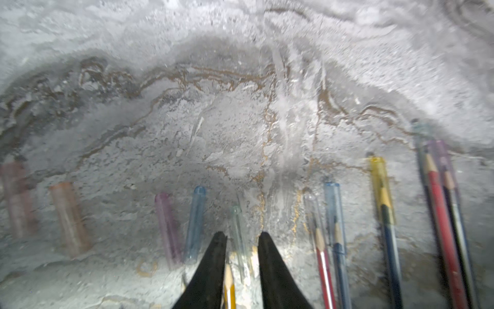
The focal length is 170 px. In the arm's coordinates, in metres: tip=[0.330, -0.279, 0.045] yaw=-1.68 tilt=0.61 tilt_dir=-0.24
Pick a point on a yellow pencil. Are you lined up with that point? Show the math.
Yellow pencil: pixel (229, 289)
Where the gripper would land if lowered vertically: (239, 227)
Gap right in the picture ≈ -0.007 m
Gap up in the picture ≈ -0.038 m
Picture right, in the arm's axes = (cos(yaw), sin(yaw)) = (cos(-1.68), sin(-1.68)) = (-0.109, -0.994)
Picture up, in the arm's axes = (-sin(yaw), cos(yaw)) = (0.994, -0.109)
Move = gap right × picture right + gap up × picture up = -0.007 × (-0.109, -0.994) + (-0.038) × (0.994, -0.109) = (-0.037, 0.011) m
Target = tip + move = (0.330, -0.279) + (-0.037, 0.011) = (0.293, -0.268) m
Distance to move = √((-0.037)² + 0.011²) = 0.039 m
Lined up (within 0.02 m)? 0.039 ≥ 0.02, so no
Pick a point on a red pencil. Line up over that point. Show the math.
Red pencil: pixel (441, 216)
Where the gripper would land if lowered vertically: (239, 227)
Gap right in the picture ≈ 0.154 m
Gap up in the picture ≈ 0.006 m
Picture right, in the arm's axes = (cos(yaw), sin(yaw)) = (cos(-1.68), sin(-1.68)) = (-0.109, -0.994)
Picture up, in the arm's axes = (-sin(yaw), cos(yaw)) = (0.994, -0.109)
Move = gap right × picture right + gap up × picture up = 0.154 × (-0.109, -0.994) + 0.006 × (0.994, -0.109) = (-0.011, -0.154) m
Target = tip + move = (0.330, -0.279) + (-0.011, -0.154) = (0.319, -0.433) m
Distance to move = √((-0.011)² + (-0.154)²) = 0.154 m
Lined up before the move (within 0.02 m)? 0.154 ≥ 0.02, so no
